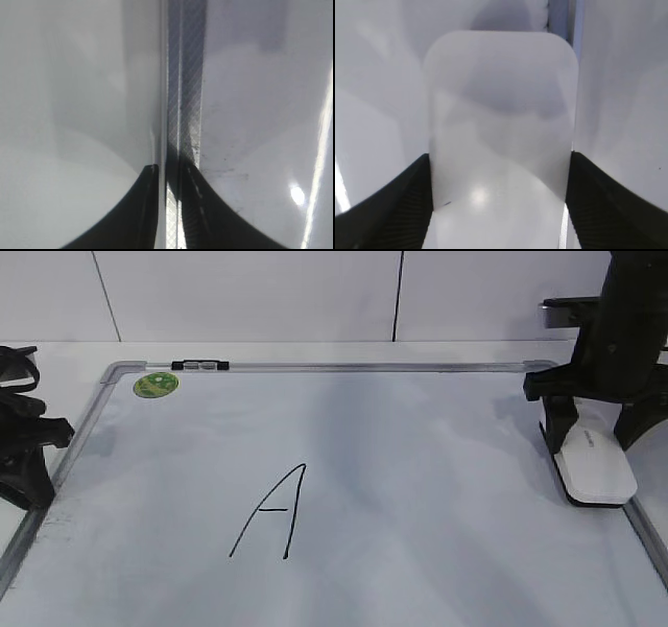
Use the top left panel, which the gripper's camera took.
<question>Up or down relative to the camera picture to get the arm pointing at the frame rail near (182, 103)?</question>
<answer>up</answer>
